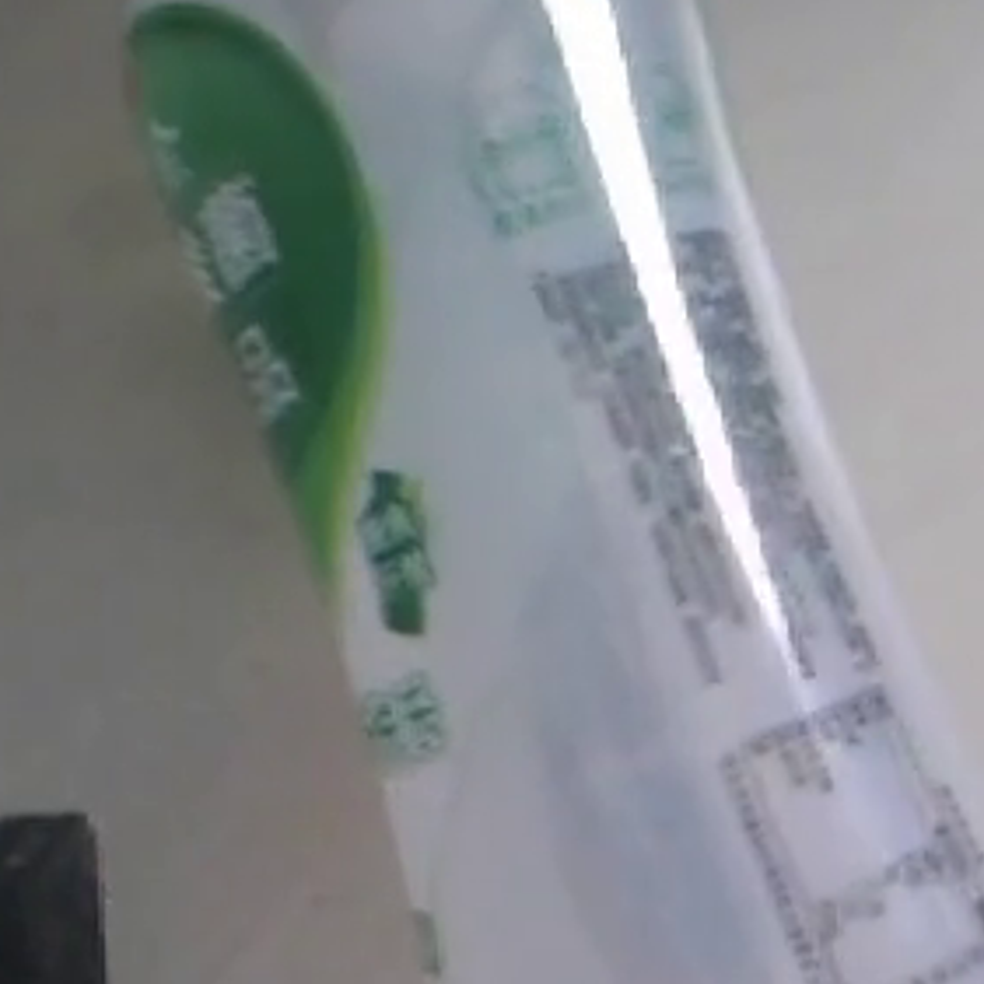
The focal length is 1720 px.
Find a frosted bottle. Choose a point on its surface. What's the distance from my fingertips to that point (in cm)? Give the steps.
Where the fingertips would meet: pixel (637, 952), depth ≈ 12.0 cm
Frosted bottle: pixel (590, 537), depth ≈ 15.8 cm
Ahead = object depth - fingertip depth = 15.8 - 12.0 = 3.8 cm
Right of the fingertips ≈ -0.4 cm
Down from the fingertips ≈ -2.8 cm
Total distance = √(ahead² + right² + down²) = √(3.8² + (-0.4)² + (-2.8)²) = 4.7 cm
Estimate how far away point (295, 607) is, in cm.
21.1
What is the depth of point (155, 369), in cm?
21.3
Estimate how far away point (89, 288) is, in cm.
21.3
